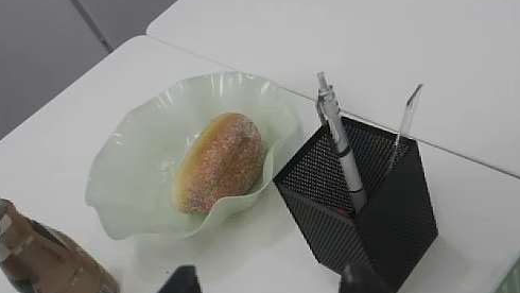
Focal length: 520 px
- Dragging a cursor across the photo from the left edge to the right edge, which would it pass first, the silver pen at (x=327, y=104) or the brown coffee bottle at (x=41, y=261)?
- the brown coffee bottle
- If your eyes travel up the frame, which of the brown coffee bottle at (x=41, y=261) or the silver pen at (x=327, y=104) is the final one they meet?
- the silver pen
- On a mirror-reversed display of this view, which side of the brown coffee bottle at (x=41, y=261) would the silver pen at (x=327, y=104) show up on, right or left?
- left
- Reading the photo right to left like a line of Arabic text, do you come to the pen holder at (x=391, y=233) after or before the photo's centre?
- before
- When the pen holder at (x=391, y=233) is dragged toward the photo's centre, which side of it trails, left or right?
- right
